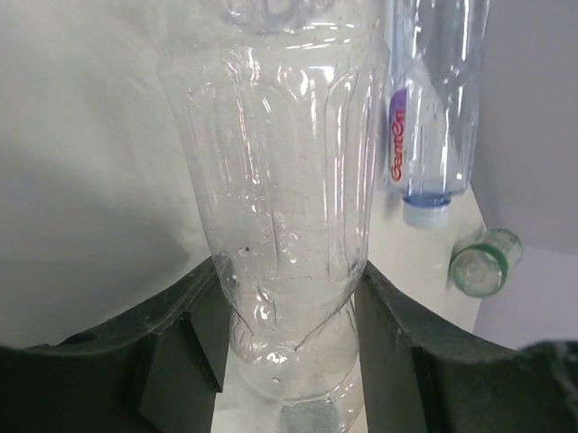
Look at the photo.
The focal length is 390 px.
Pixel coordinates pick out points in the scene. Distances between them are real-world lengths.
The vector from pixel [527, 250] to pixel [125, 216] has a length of eight hundred fifty-three millimetres.
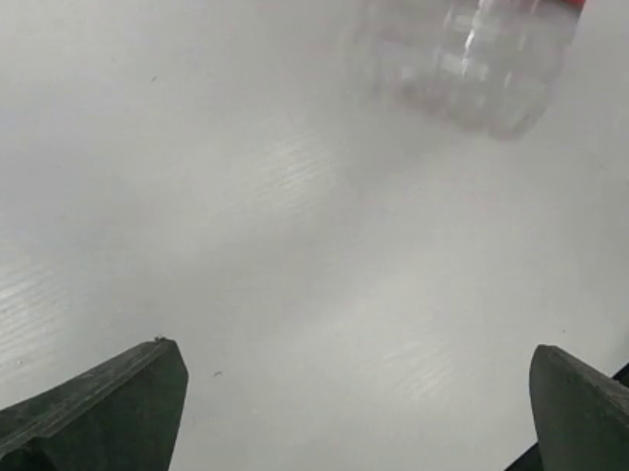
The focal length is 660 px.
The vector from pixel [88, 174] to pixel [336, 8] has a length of one hundred ninety-seven millimetres.
